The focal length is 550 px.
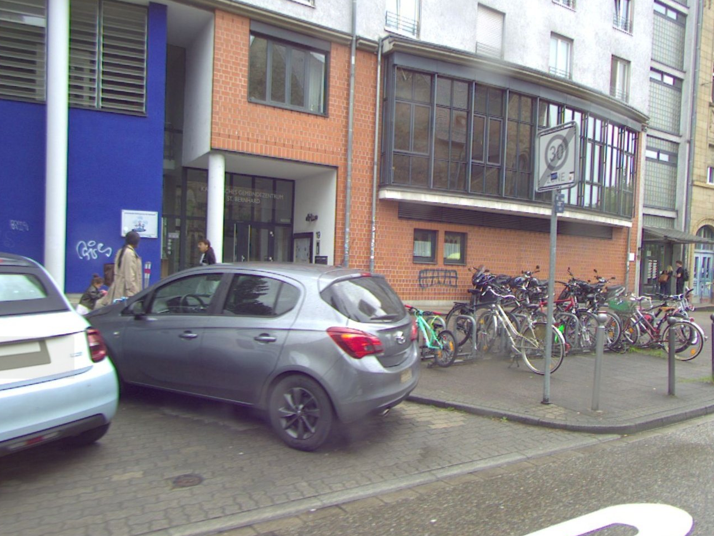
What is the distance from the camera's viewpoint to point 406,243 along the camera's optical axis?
1691cm

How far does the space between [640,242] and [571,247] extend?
17.3 feet

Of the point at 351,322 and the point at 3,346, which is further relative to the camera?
the point at 351,322

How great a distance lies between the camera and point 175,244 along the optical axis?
15751mm

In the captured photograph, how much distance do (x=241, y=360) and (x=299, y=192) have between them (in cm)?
1297

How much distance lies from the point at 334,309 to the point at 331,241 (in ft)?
36.4

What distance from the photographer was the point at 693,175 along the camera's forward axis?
84.5ft

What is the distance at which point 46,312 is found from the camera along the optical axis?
3.87 metres

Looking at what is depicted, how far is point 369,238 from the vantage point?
1593cm

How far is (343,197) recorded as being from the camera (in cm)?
1549

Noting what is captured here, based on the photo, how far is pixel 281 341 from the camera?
14.9 feet

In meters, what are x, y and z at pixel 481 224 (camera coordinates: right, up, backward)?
(4.16, 1.39, -18.55)

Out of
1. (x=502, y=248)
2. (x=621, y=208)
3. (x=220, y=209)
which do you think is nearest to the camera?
(x=220, y=209)

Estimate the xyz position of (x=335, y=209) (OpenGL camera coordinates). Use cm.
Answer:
(-60, 159, -1545)

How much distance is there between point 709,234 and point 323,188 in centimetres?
2149

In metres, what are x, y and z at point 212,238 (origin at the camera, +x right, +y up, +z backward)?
(-3.66, 0.72, -13.74)

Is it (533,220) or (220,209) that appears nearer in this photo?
(220,209)

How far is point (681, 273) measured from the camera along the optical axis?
2394 centimetres

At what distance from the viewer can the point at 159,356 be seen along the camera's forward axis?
5.11 m

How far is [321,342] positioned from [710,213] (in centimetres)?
2847

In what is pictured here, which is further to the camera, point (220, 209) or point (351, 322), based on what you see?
point (220, 209)

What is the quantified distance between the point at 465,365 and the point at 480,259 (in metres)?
11.2

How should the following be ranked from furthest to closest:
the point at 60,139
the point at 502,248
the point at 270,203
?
the point at 502,248
the point at 270,203
the point at 60,139
